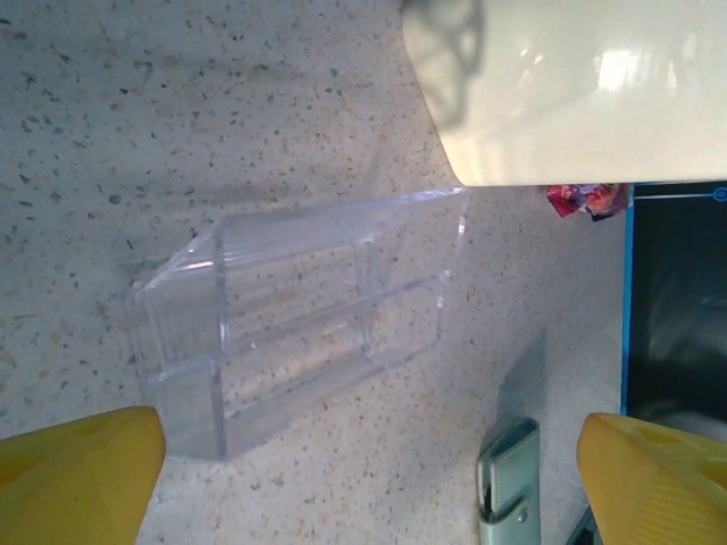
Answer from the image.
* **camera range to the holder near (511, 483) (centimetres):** 31.8
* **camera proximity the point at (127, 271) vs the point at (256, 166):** point at (127, 271)
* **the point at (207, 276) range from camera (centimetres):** 16.0
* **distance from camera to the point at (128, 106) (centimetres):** 13.7
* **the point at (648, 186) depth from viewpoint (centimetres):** 61.0
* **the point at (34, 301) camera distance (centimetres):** 12.3
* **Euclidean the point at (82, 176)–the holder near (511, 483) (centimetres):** 32.4
